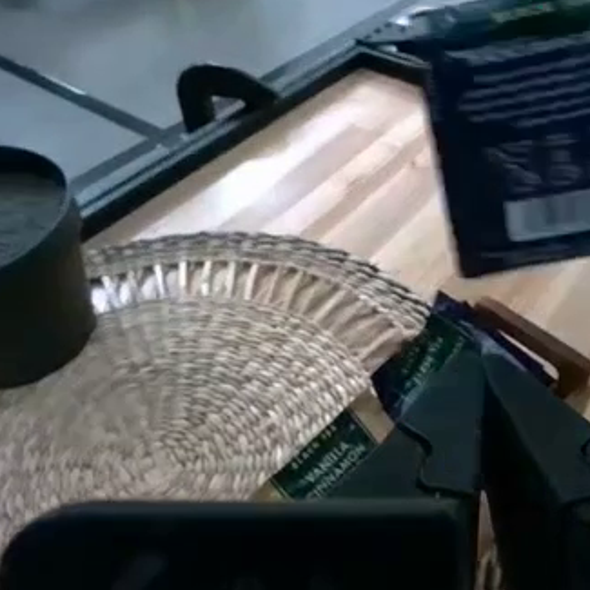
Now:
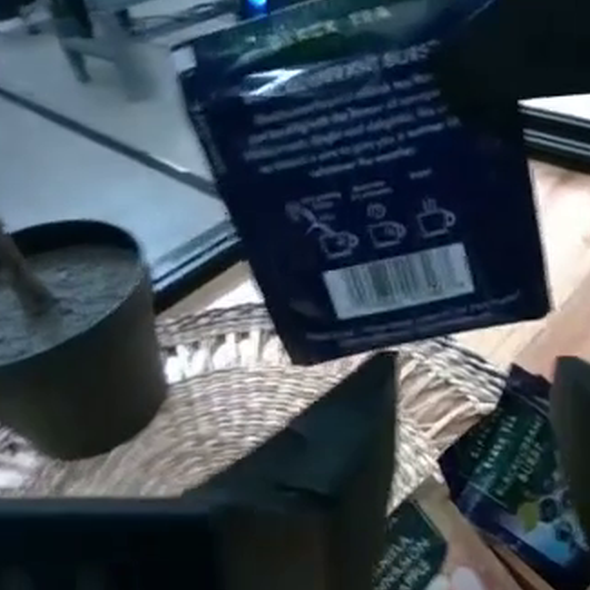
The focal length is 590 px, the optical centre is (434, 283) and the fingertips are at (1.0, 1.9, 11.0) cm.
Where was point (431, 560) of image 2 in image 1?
[364, 459]
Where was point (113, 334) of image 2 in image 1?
[43, 266]
